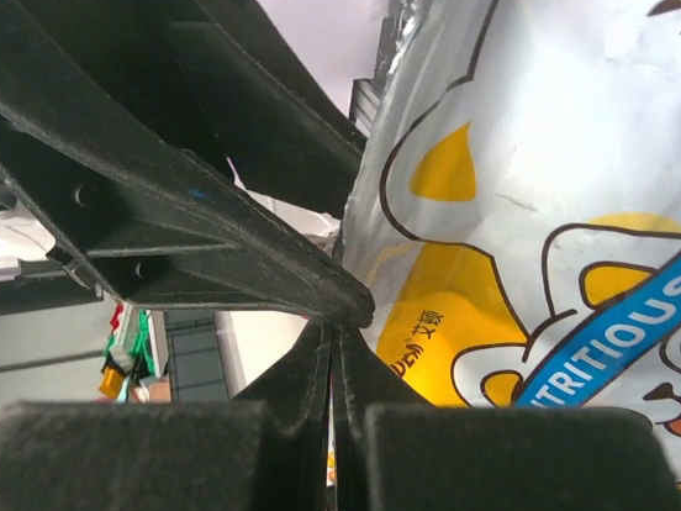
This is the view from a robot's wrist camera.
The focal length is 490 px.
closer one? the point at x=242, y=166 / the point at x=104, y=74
the point at x=104, y=74
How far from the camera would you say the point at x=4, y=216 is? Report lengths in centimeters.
27.2 centimeters
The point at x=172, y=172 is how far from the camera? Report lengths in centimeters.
10.6 centimeters
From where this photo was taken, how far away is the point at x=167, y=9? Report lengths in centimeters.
12.5 centimeters
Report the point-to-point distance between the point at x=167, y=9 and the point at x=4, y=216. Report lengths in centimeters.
21.2 centimeters
